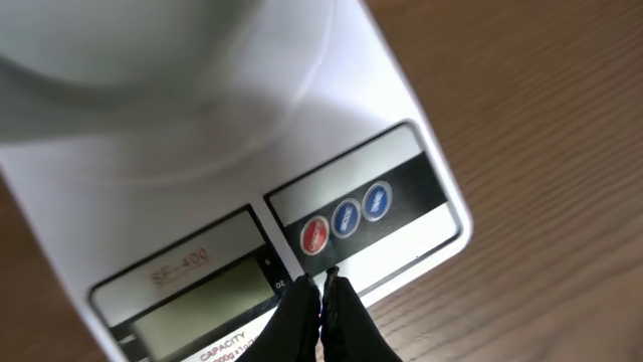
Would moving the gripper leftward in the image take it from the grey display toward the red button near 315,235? no
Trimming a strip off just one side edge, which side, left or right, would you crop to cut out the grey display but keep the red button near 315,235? left
